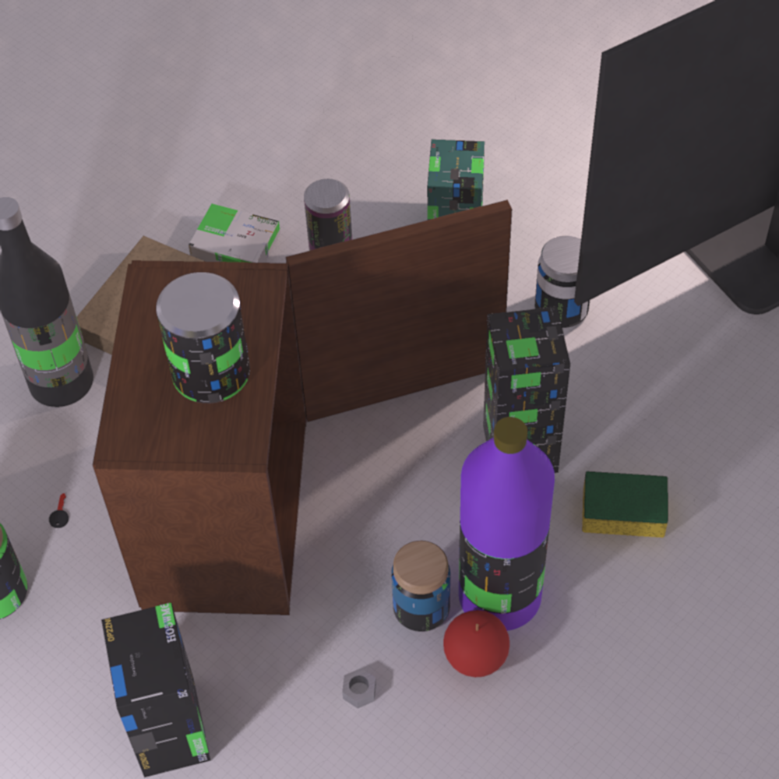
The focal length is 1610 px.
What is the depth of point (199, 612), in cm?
169.3
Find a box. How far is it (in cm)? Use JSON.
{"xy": [527, 375], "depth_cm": 162.1}
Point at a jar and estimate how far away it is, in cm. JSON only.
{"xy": [560, 280], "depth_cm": 182.3}
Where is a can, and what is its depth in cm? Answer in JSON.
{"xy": [204, 337], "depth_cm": 141.9}
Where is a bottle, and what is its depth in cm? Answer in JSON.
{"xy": [505, 525], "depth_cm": 149.4}
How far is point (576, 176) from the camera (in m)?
2.035
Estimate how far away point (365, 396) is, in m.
1.820
